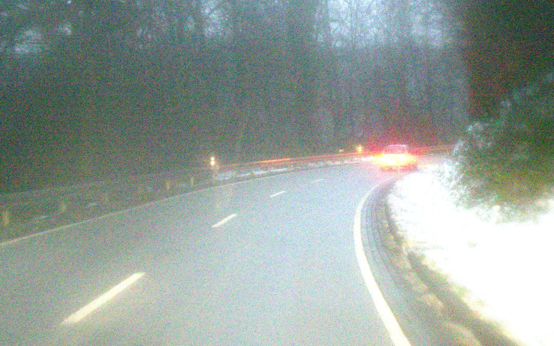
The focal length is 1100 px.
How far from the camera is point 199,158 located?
55.5 meters

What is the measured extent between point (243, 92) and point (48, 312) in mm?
55770

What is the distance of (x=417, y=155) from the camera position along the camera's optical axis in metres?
59.1

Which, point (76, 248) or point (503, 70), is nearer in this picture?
point (76, 248)

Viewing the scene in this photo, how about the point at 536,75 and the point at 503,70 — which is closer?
the point at 536,75

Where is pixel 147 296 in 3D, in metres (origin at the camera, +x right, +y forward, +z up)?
(-1.40, 11.93, -1.33)

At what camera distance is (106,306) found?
11.2 metres

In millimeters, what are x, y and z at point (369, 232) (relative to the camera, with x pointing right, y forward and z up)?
(1711, 20360, -1091)

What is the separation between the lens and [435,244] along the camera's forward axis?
55.1 feet

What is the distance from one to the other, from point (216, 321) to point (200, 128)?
44826mm

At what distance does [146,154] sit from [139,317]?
3655 cm

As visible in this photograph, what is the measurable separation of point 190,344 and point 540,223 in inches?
397

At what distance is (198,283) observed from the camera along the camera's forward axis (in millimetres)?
13069

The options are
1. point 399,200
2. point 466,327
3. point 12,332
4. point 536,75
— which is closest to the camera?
point 12,332

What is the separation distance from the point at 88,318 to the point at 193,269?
14.1ft

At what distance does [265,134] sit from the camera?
71.3m

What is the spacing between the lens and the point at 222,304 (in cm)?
1131

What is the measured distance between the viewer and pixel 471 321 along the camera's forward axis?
32.5 feet

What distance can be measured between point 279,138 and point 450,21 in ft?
103

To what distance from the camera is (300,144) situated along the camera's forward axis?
73566 millimetres

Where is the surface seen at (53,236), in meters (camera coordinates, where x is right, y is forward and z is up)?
(-4.05, 19.93, -1.15)

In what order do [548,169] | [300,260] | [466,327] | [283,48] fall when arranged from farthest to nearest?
[283,48]
[548,169]
[300,260]
[466,327]
